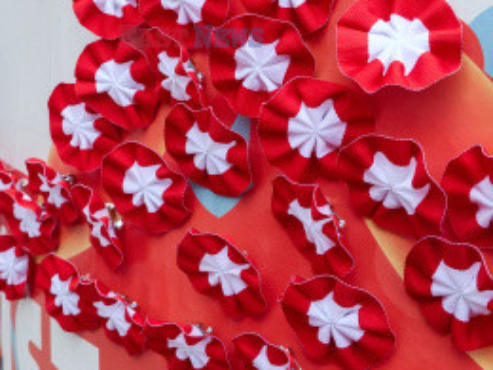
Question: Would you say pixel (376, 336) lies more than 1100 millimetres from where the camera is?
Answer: nope

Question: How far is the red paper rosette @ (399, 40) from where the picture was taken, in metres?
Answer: 0.571 metres from the camera.

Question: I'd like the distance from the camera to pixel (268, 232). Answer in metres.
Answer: Depth: 0.635 metres.

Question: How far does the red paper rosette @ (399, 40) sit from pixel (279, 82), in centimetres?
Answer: The distance is about 7.4 centimetres.

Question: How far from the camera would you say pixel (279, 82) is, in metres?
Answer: Looks like 0.611 metres.

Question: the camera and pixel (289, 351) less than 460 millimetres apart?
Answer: nope

